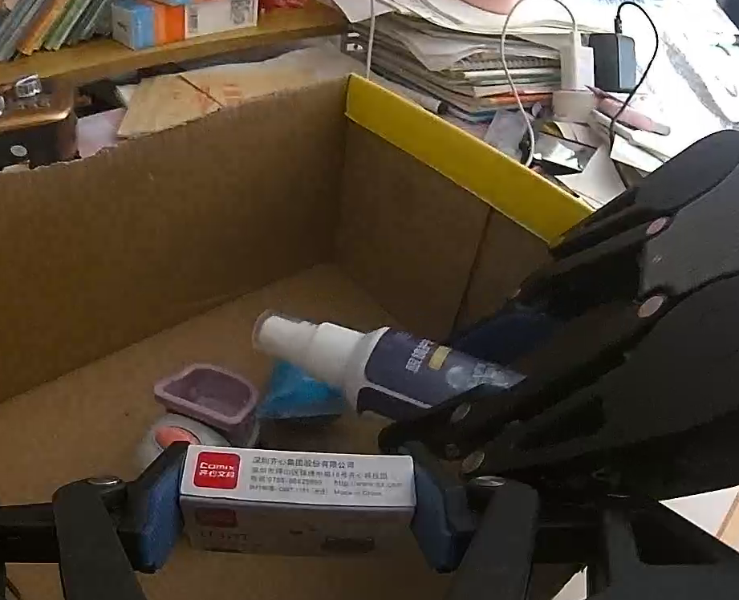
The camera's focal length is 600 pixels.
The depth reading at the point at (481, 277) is 0.27 metres.
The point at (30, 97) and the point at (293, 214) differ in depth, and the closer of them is the point at (293, 214).
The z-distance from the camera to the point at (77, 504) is 0.09 metres.
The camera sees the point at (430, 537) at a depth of 0.11 metres.
